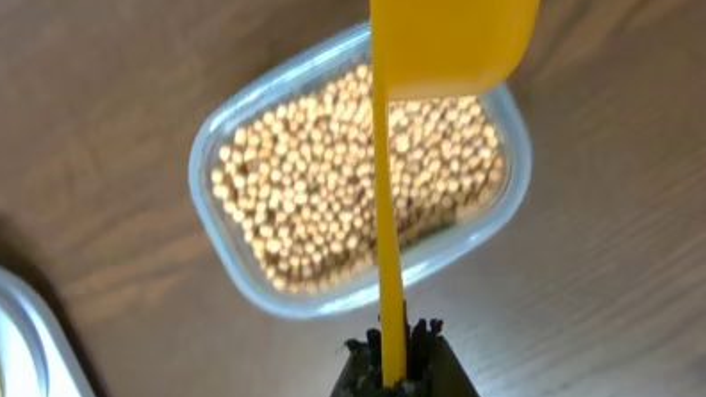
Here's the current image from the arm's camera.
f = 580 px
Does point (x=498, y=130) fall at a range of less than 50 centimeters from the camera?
Yes.
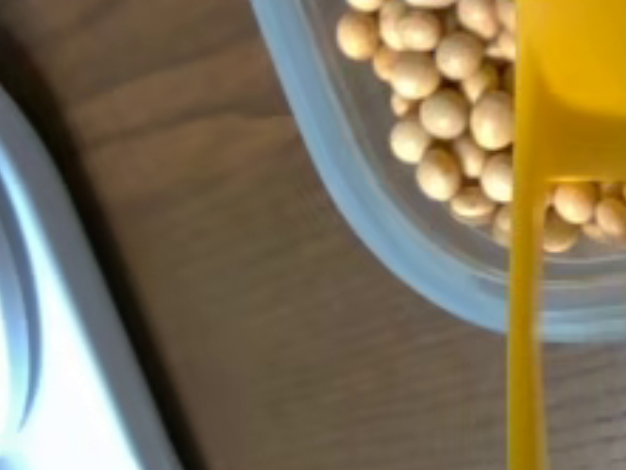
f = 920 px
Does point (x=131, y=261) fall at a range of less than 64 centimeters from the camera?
Yes.
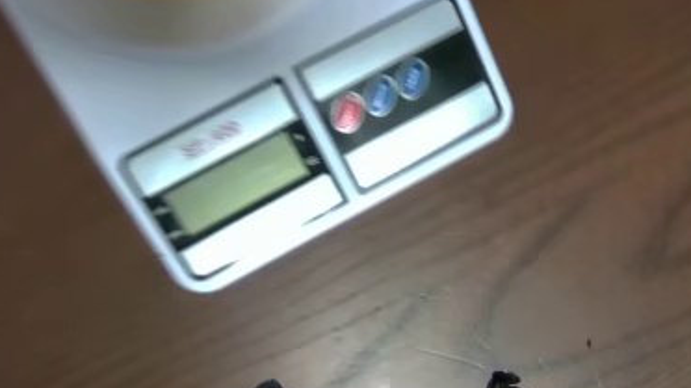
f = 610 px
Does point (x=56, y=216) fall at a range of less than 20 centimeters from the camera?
No.
